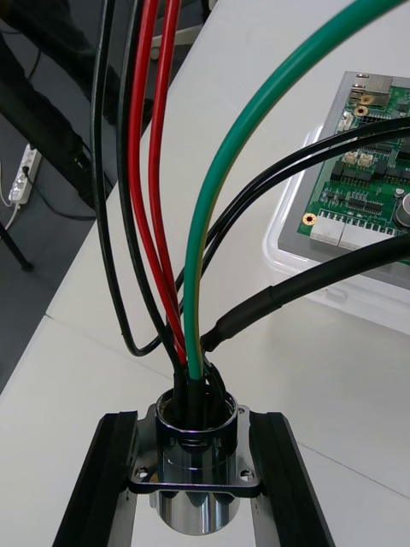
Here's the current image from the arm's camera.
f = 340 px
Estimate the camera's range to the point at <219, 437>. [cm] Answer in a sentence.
It's roughly 9.6 centimetres from the lens.
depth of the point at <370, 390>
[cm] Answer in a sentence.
The camera is 31.3 centimetres from the point at <370, 390>.
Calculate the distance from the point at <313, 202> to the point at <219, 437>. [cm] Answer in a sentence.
That's roughly 17.5 centimetres.
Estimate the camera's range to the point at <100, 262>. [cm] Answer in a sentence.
I'd say 43.6 centimetres.
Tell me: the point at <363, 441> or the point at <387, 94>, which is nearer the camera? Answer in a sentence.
That would be the point at <387, 94>.
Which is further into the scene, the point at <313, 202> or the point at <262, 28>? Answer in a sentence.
It would be the point at <262, 28>.
